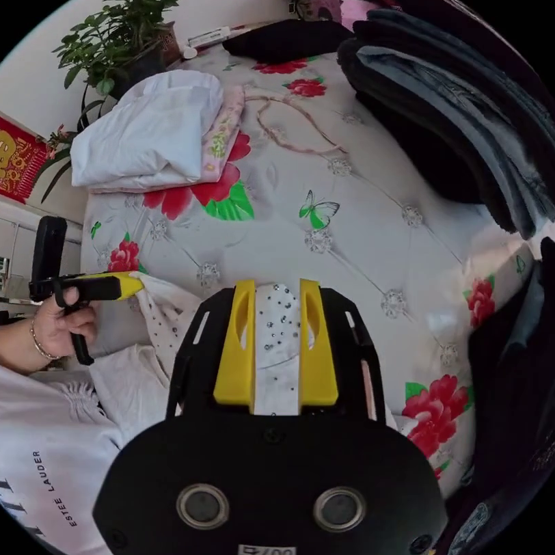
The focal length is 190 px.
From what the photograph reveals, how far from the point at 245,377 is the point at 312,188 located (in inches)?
11.06

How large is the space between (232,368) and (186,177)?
29.0 cm

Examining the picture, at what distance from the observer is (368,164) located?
0.914ft

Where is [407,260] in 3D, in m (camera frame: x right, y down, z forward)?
(0.190, -0.026, 0.246)

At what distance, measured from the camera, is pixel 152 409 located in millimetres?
227

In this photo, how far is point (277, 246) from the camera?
26.3cm

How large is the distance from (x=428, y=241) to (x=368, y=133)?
232 mm

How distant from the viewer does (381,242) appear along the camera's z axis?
254mm

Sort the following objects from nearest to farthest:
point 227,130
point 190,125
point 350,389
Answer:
point 350,389, point 190,125, point 227,130

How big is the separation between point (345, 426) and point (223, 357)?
2.01 inches

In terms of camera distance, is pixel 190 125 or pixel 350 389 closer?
pixel 350 389

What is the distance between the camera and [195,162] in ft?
0.81

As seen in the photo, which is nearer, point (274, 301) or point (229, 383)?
point (229, 383)

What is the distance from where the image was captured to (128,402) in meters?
0.23

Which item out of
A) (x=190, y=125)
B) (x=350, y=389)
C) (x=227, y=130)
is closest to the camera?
(x=350, y=389)

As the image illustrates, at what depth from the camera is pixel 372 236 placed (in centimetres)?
25.6

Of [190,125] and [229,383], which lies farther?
[190,125]

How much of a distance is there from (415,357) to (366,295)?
122 mm

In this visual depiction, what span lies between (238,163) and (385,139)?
0.942ft

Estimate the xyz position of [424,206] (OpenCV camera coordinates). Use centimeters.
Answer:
(24.8, -12.2, 26.0)

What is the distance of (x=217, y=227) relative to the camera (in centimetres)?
27.6

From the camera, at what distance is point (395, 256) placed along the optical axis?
0.25m

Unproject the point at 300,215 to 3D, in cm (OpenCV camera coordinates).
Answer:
(3.3, -8.9, 26.9)
